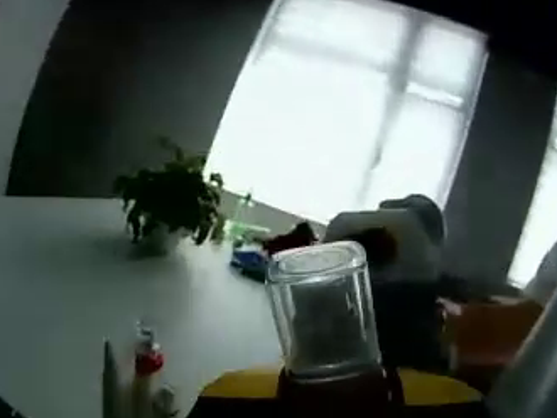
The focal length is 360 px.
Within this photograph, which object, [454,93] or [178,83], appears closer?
[454,93]

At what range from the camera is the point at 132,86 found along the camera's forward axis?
2847 mm

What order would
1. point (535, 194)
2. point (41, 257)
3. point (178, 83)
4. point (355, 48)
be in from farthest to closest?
point (178, 83), point (355, 48), point (535, 194), point (41, 257)

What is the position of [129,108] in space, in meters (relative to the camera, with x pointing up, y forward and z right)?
(0.855, 2.851, -1.331)

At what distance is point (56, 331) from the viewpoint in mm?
514

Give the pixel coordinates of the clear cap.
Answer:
(321, 309)

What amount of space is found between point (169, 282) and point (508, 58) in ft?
9.142

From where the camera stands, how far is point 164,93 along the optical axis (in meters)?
2.792

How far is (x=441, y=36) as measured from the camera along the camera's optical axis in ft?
7.765

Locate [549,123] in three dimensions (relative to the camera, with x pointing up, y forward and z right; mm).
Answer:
(672, 2109, 2052)

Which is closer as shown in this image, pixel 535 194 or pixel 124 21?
pixel 535 194

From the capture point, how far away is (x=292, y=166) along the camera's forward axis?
2.646m

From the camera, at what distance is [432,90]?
239.7 cm

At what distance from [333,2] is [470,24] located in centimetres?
113.4

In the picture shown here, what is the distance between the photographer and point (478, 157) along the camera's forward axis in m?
2.262

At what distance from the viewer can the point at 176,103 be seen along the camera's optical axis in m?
2.773

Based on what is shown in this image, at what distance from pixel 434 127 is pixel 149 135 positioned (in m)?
2.270

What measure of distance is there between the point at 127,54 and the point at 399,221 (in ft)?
11.014
